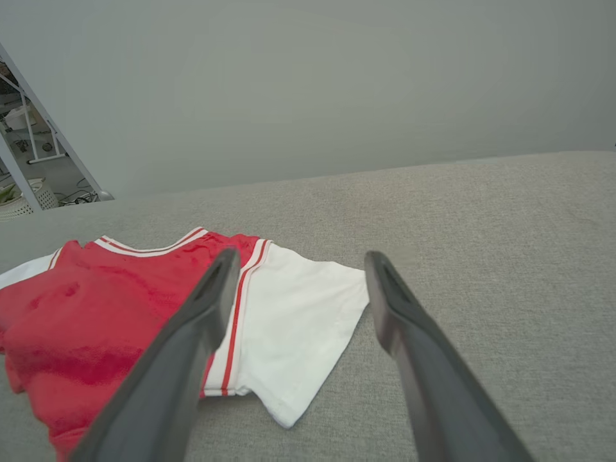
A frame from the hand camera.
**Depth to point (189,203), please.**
17.4 inches.

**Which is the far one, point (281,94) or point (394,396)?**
Point (281,94).

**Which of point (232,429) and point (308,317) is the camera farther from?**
Point (308,317).

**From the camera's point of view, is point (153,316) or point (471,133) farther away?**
Point (471,133).

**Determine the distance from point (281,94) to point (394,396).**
20.4 inches.

